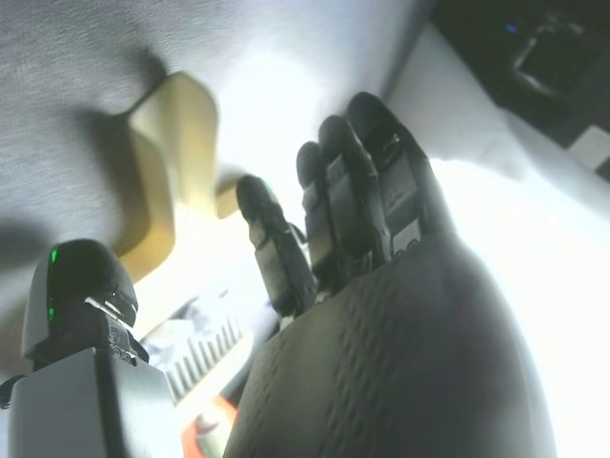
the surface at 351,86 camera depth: 279 millimeters.
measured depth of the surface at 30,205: 107 millimeters.
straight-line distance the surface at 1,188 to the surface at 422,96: 376 millimeters.
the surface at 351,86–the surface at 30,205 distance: 249 millimeters.
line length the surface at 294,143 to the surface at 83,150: 164 millimeters.
